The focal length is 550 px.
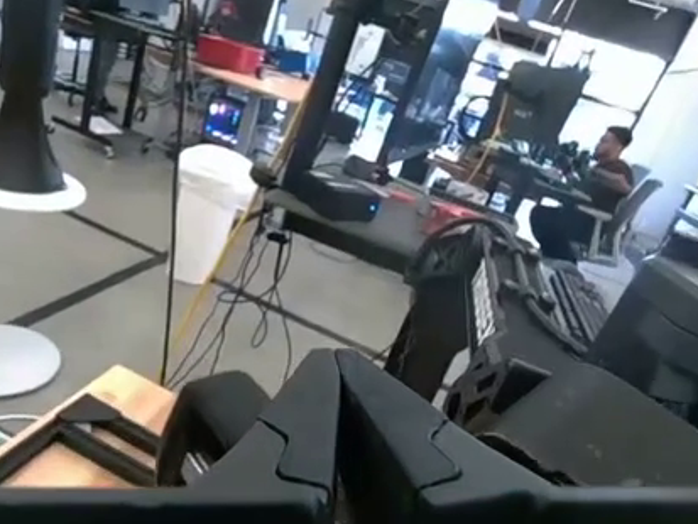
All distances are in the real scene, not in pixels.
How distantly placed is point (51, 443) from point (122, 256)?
2.16m

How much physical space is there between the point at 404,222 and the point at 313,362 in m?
0.95

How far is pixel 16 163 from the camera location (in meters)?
1.36

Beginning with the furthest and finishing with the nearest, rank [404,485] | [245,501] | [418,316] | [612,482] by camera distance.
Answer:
[418,316] > [612,482] > [404,485] > [245,501]

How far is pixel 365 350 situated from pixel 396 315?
0.54 meters

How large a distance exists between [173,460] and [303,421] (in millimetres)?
112

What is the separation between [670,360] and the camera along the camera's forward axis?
0.517ft

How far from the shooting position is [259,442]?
6.6 centimetres

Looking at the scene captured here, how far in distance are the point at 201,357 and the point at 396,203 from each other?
1.27 m

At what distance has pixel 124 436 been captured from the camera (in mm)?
677

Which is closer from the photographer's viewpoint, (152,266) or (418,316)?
(418,316)

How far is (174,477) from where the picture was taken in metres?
0.17

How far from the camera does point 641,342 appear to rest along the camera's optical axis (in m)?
0.16

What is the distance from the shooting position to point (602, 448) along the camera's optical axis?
0.11 meters

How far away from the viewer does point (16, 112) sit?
1.36 m

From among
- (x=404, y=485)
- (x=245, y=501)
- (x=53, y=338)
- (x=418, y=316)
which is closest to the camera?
(x=245, y=501)

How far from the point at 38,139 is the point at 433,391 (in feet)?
4.45

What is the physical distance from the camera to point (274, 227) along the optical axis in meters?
1.03

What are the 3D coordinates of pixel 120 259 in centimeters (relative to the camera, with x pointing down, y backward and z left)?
(-1.4, -259.3, 112.8)

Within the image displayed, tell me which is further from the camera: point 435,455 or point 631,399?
point 631,399

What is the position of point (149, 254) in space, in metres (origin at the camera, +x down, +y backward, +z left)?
(-0.040, -2.750, 1.039)

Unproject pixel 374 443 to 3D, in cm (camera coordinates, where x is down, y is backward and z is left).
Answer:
(2.5, -7.5, -0.3)

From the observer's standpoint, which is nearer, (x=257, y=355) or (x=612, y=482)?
(x=612, y=482)
